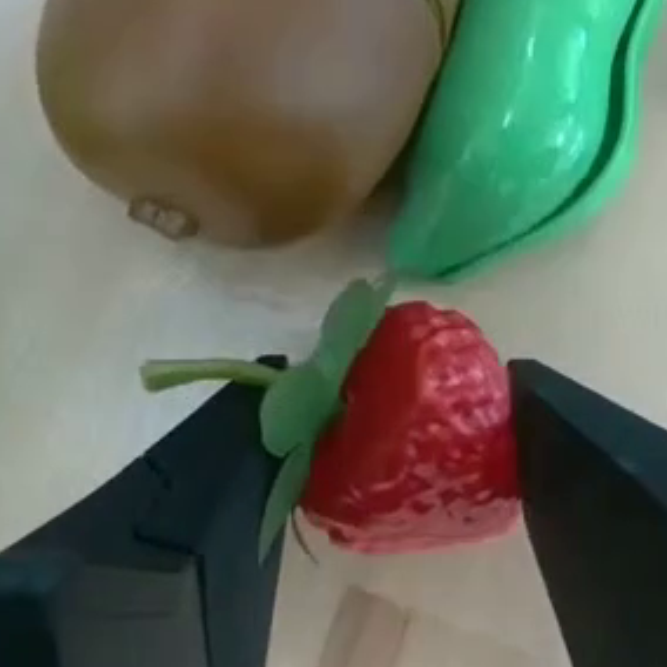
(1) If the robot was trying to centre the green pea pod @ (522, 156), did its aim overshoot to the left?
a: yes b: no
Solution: a
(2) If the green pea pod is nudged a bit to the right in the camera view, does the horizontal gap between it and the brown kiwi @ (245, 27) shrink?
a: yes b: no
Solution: b
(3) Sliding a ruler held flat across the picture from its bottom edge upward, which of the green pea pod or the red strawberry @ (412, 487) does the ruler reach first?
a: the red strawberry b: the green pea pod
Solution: a
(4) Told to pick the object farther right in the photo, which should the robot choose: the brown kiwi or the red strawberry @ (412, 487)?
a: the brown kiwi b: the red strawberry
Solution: b
